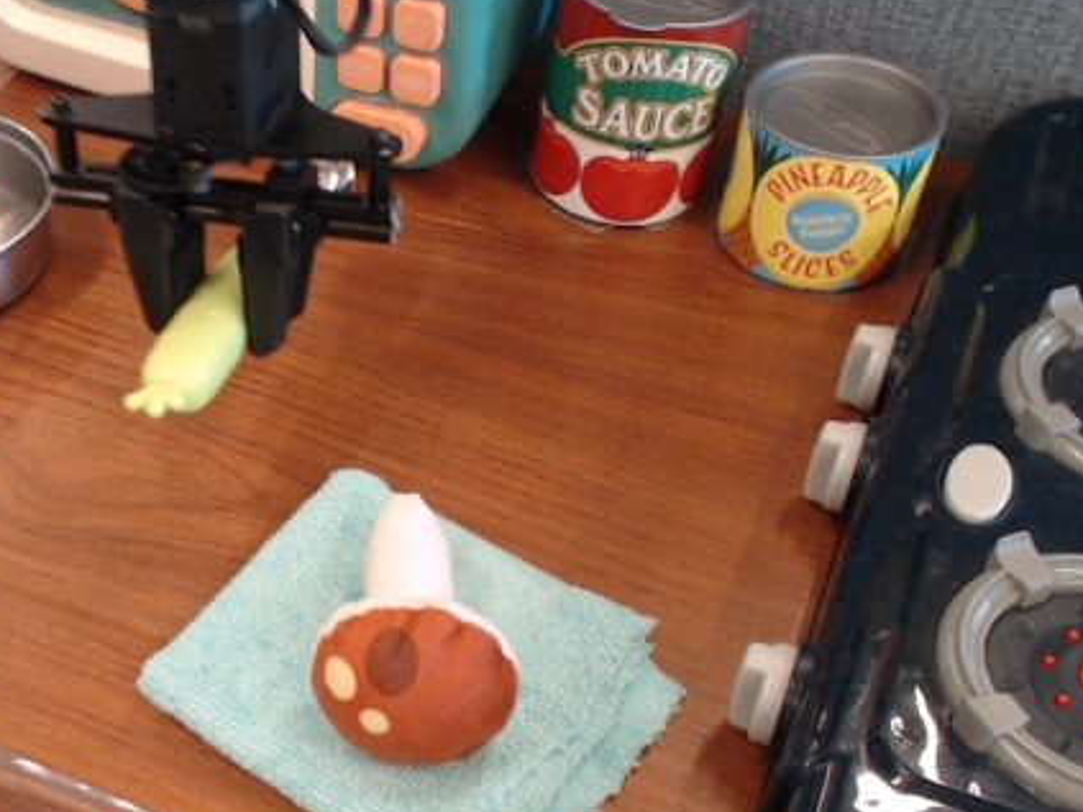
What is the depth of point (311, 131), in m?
0.42
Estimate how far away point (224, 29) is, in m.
0.39
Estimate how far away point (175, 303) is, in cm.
45.1
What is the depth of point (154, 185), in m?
0.43
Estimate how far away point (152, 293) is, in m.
0.45
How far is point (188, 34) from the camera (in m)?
0.40
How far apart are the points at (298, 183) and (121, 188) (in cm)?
4.9
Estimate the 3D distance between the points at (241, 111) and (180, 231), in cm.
5.1
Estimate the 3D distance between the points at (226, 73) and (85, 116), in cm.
4.8
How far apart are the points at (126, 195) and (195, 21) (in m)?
0.06
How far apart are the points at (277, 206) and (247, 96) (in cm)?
3.1
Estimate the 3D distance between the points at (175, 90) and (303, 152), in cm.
3.7
